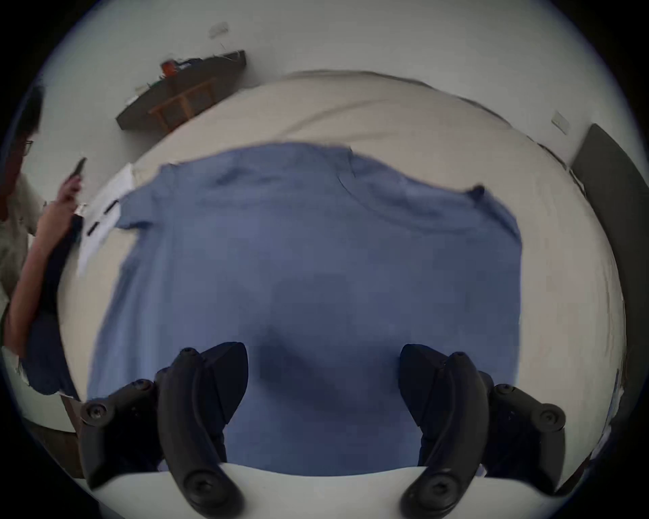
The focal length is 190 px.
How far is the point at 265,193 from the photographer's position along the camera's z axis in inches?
6.88

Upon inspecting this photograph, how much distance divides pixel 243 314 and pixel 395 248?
120 mm

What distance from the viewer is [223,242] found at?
0.499ft

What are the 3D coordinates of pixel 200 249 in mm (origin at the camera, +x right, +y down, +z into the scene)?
(-112, -9, 150)

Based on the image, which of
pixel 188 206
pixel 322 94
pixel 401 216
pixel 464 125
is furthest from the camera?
pixel 322 94

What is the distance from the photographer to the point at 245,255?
0.471 feet

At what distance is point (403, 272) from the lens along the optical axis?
129 millimetres

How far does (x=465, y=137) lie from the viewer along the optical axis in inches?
10.56

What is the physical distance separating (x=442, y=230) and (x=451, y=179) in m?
0.094

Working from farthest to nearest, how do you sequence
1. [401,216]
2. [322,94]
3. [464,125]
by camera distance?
[322,94]
[464,125]
[401,216]

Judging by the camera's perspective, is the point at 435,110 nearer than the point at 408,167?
No

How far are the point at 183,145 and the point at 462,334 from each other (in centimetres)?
52.3

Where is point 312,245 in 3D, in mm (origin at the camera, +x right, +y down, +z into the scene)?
(-9, -11, 145)

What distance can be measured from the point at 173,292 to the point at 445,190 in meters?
0.276

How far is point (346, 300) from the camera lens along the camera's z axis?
122 mm

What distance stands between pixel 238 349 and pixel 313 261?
0.078m

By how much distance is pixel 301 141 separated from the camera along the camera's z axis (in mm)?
233

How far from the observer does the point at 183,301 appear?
0.127m

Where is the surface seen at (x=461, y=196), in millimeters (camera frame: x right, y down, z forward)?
(142, -66, 160)

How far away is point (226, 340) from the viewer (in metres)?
0.115

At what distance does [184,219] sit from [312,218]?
14.6 cm

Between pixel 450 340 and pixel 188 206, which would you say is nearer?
pixel 450 340
